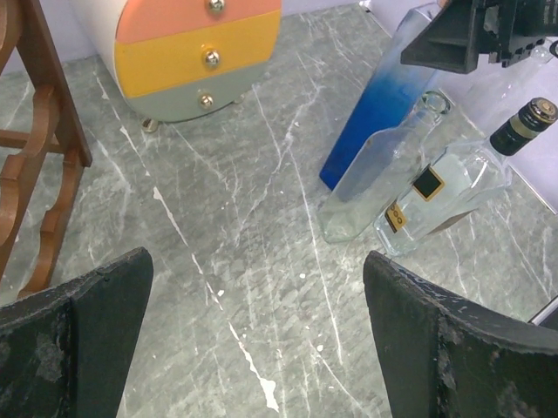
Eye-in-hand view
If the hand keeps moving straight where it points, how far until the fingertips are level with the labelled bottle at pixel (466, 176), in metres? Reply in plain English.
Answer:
The approach depth from the fingertips to the labelled bottle at pixel (466, 176) is about 0.204 metres.
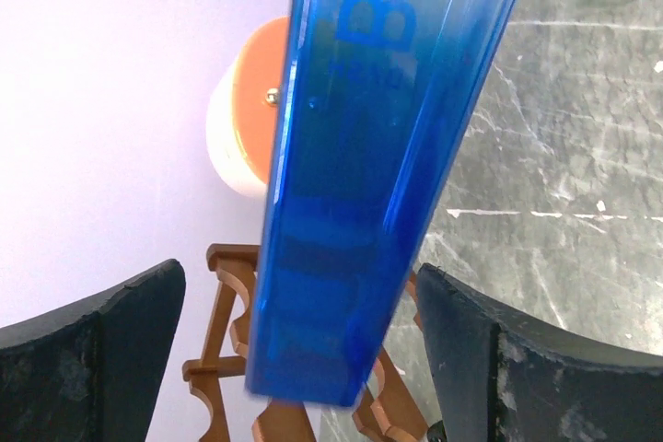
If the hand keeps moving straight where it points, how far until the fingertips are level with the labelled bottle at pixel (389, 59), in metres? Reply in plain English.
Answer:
The approach depth from the fingertips to the labelled bottle at pixel (389, 59) is about 0.028 metres.
